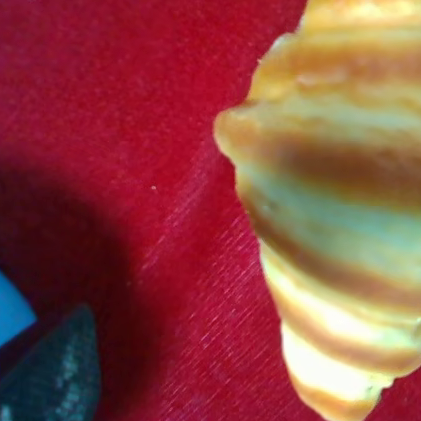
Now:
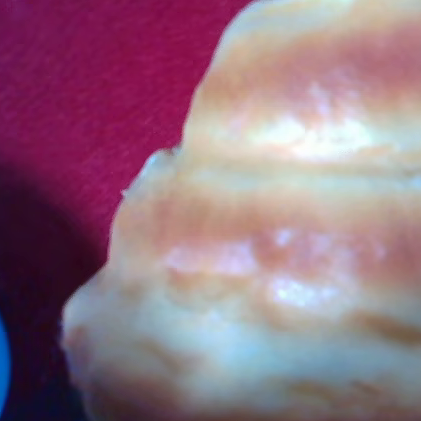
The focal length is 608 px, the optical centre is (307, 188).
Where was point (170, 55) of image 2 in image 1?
[179, 37]
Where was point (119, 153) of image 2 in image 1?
[141, 143]
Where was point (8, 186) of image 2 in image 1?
[40, 188]
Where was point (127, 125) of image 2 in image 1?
[145, 114]
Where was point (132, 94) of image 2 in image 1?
[147, 81]
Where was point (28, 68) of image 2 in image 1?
[47, 68]
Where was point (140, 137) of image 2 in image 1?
[159, 124]
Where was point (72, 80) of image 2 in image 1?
[89, 74]
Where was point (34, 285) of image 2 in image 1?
[74, 287]
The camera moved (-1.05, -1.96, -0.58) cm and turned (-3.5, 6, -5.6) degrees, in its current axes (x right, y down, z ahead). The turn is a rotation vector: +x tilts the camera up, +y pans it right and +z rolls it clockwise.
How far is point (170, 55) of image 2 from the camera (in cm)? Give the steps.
In image 1: (179, 37)
Lens distortion: small
With the camera's turn undone = (179, 37) rotated by (3.5, -6, 5.6) degrees = (126, -23)
Disparity in y = -23 − 55 = -78 px
Pixels from centre = -23 − 188 = -211 px
Depth = (focal length × move down − pixels from centre × move ahead) ÷ disparity = (608 × (-1.96) − (-211) × (-0.58)) ÷ (-78) = (-1191.68 − 122.38) ÷ (-78) = -1314.06 ÷ (-78) = 16.8 cm
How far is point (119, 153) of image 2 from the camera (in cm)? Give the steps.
In image 1: (141, 143)
Lens distortion: small
With the camera's turn undone = (141, 143) rotated by (3.5, -6, 5.6) degrees = (76, 83)
Disparity in y = 83 − 153 = -70 px
Pixels from centre = 83 − 188 = -105 px
Depth = (focal length × move down − pixels from centre × move ahead) ÷ disparity = (608 × (-1.96) − (-105) × (-0.58)) ÷ (-70) = (-1191.68 − 60.9) ÷ (-70) = -1252.58 ÷ (-70) = 17.9 cm
